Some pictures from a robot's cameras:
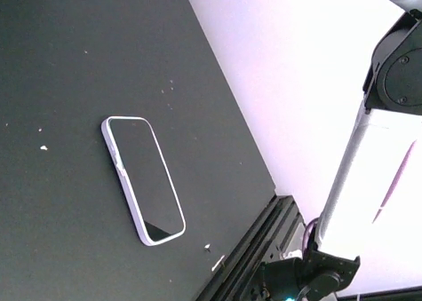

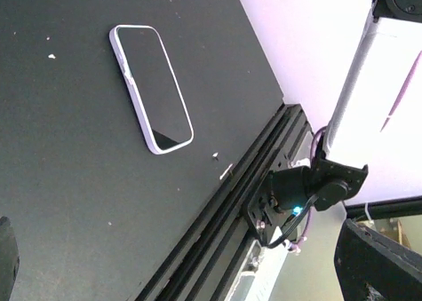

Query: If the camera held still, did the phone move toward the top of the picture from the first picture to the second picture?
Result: Yes.
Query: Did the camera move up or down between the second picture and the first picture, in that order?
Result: Up.
